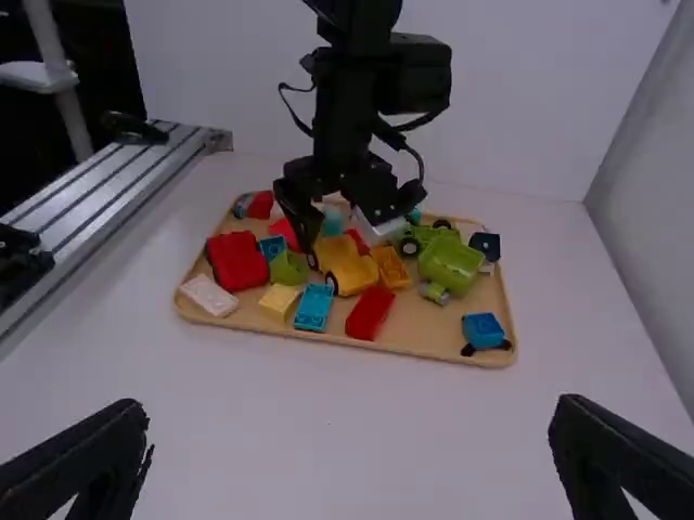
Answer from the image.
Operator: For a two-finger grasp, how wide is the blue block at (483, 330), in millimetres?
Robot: 40 mm or so.
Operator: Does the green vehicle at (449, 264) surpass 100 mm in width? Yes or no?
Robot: No
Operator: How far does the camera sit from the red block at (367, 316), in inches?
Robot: It's 17.7 in away.
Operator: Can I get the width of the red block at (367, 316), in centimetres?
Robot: Maybe 3.5 cm.
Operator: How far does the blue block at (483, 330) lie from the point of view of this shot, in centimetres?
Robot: I'd estimate 44.3 cm.
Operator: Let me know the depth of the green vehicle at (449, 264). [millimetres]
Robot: The depth is 506 mm.
